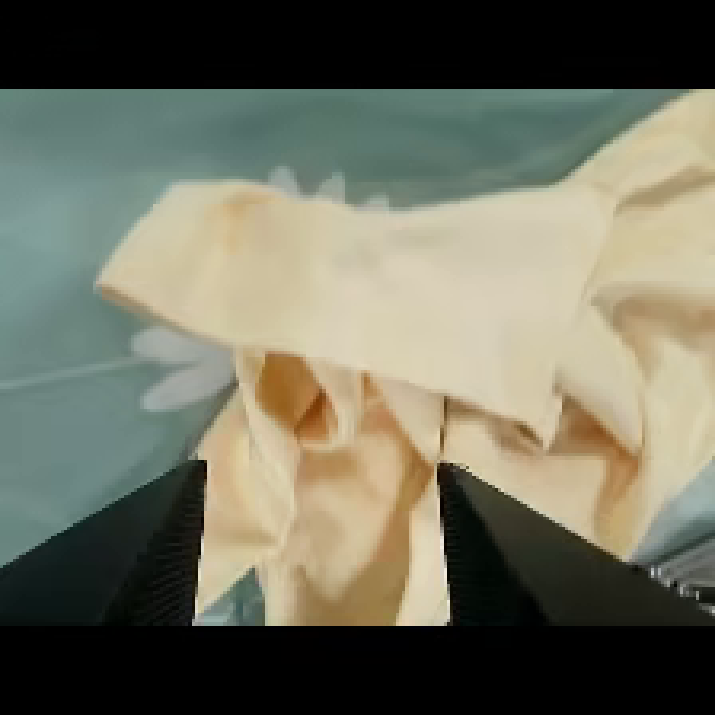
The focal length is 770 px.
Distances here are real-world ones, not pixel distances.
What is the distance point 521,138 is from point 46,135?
189mm

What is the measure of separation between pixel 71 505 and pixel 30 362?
50 mm

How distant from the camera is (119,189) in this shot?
0.779ft

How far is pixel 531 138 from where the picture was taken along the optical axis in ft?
1.048

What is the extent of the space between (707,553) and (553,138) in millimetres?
265

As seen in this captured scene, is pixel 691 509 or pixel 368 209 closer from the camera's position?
pixel 368 209

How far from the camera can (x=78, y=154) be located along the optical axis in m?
0.229

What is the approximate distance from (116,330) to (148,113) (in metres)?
0.069

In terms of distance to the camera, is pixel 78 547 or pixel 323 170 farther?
pixel 323 170

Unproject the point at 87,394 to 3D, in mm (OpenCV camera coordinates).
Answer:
(-79, 8, 245)

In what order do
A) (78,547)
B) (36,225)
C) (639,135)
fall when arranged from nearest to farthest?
(78,547) → (36,225) → (639,135)

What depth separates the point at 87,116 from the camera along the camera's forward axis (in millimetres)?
228

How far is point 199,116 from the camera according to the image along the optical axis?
9.69 inches

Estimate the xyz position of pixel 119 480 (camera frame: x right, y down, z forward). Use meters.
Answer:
(-0.072, 0.037, 0.257)

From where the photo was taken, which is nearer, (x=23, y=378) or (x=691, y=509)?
(x=23, y=378)

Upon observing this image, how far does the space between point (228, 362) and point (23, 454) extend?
7.3 cm

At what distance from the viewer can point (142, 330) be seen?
0.250m

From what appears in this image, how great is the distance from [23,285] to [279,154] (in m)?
0.095

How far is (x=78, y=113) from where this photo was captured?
227 mm

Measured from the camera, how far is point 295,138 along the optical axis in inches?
10.42

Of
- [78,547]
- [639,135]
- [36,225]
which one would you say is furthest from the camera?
[639,135]

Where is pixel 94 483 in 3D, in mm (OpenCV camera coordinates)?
(-79, 38, 253)

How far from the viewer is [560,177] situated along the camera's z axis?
332 mm
